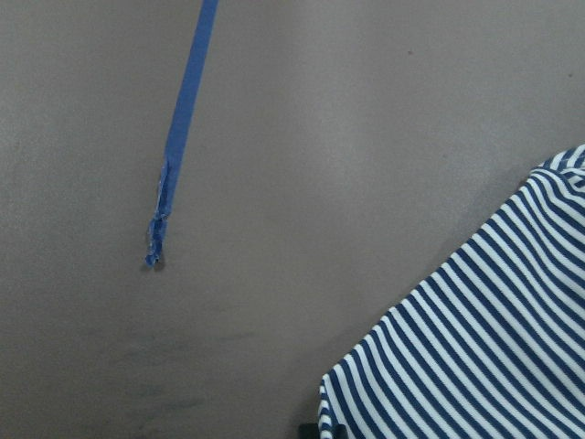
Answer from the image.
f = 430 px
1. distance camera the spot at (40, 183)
20.7cm
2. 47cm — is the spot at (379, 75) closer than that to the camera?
Yes
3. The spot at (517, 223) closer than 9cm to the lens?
No
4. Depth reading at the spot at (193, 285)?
18.5cm
